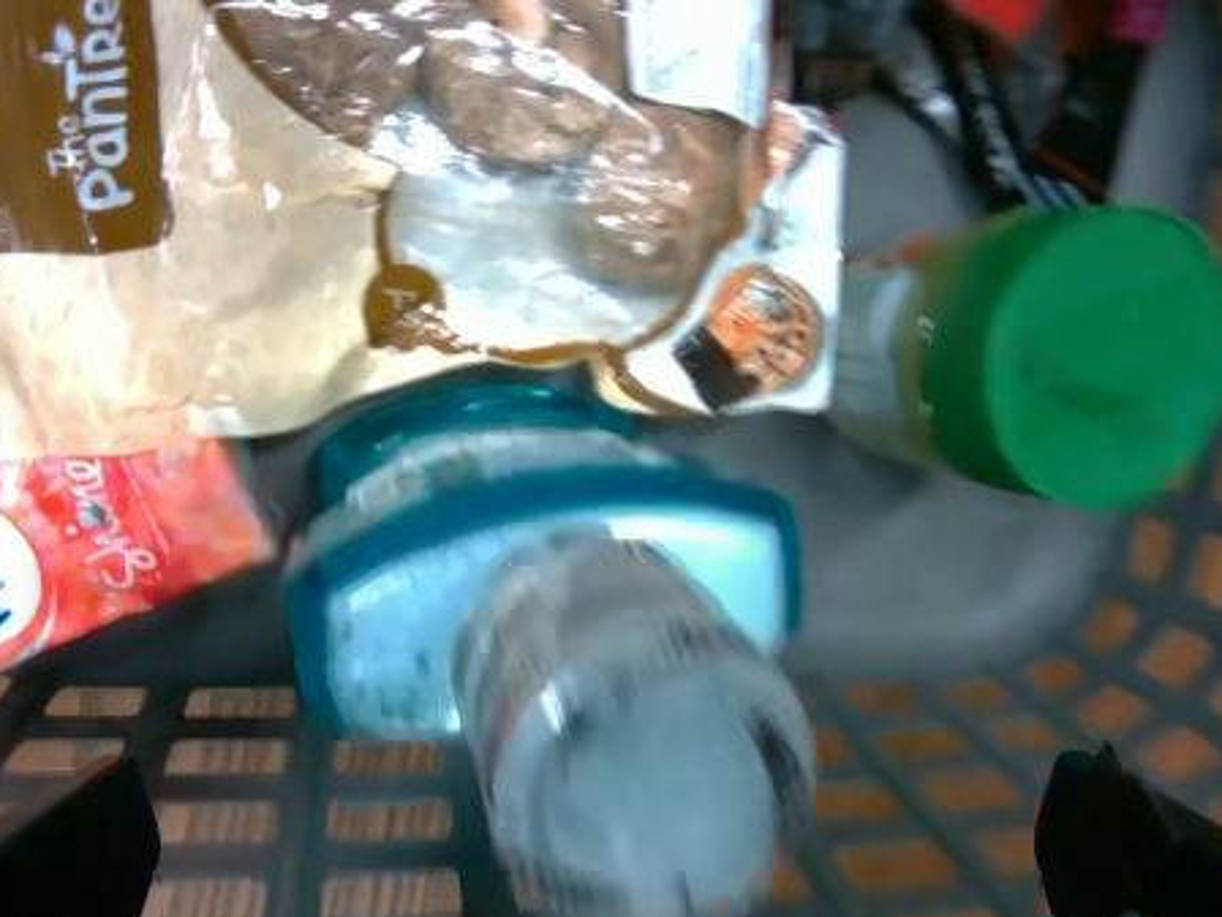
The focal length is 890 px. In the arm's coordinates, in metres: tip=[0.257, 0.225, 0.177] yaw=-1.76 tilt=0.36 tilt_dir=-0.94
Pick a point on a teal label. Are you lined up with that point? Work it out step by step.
Teal label: pixel (376, 632)
Spot straight below the gripper: (590, 804)
Error right in the picture: about -0.021 m
Error up in the picture: about 0.011 m
Picture right, in the arm's axes = (cos(yaw), sin(yaw)) = (cos(-1.76), sin(-1.76)) = (-0.188, -0.982)
Picture up, in the arm's axes = (-sin(yaw), cos(yaw)) = (0.982, -0.188)
Move = error right * picture right + error up * picture up = -0.021 * (-0.188, -0.982) + 0.011 * (0.982, -0.188) = (0.015, 0.019) m
Goal = tip + move = (0.257, 0.225) + (0.015, 0.019) = (0.272, 0.244) m
Length of the move = sqrt(0.015^2 + 0.019^2) = 0.024 m
Lined up (within 0.02 m)? 0.024 >= 0.02, so no
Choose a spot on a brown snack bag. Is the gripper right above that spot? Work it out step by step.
Brown snack bag: pixel (276, 191)
Spot straight below the gripper: (590, 804)
Error right in the picture: about -0.039 m
Error up in the picture: about 0.077 m
Picture right, in the arm's axes = (cos(yaw), sin(yaw)) = (cos(-1.76), sin(-1.76)) = (-0.188, -0.982)
Picture up, in the arm's axes = (-sin(yaw), cos(yaw)) = (0.982, -0.188)
Move = error right * picture right + error up * picture up = -0.039 * (-0.188, -0.982) + 0.077 * (0.982, -0.188) = (0.083, 0.024) m
Goal = tip + move = (0.257, 0.225) + (0.083, 0.024) = (0.340, 0.249) m
Length of the move = sqrt(0.083^2 + 0.024^2) = 0.086 m
Lined up (within 0.02 m)? 0.086 >= 0.02, so no
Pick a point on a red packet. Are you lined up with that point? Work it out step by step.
Red packet: pixel (58, 548)
Spot straight below the gripper: (590, 804)
Error right in the picture: about -0.091 m
Error up in the picture: about 0.000 m
Picture right, in the arm's axes = (cos(yaw), sin(yaw)) = (cos(-1.76), sin(-1.76)) = (-0.188, -0.982)
Picture up, in the arm's axes = (-sin(yaw), cos(yaw)) = (0.982, -0.188)
Move = error right * picture right + error up * picture up = -0.091 * (-0.188, -0.982) + 0.000 * (0.982, -0.188) = (0.017, 0.089) m
Goal = tip + move = (0.257, 0.225) + (0.017, 0.089) = (0.274, 0.314) m
Length of the move = sqrt(0.017^2 + 0.089^2) = 0.091 m
Lined up (within 0.02 m)? 0.091 >= 0.02, so no
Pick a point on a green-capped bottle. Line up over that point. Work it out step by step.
Green-capped bottle: pixel (1081, 357)
Spot straight below the gripper: (590, 804)
Error right in the picture: about 0.125 m
Error up in the picture: about 0.044 m
Picture right, in the arm's axes = (cos(yaw), sin(yaw)) = (cos(-1.76), sin(-1.76)) = (-0.188, -0.982)
Picture up, in the arm's axes = (-sin(yaw), cos(yaw)) = (0.982, -0.188)
Move = error right * picture right + error up * picture up = 0.125 * (-0.188, -0.982) + 0.044 * (0.982, -0.188) = (0.020, -0.131) m
Goal = tip + move = (0.257, 0.225) + (0.020, -0.131) = (0.277, 0.094) m
Length of the move = sqrt(0.020^2 + (-0.131)^2) = 0.133 m
Already lined up (within 0.02 m)? 0.133 >= 0.02, so no
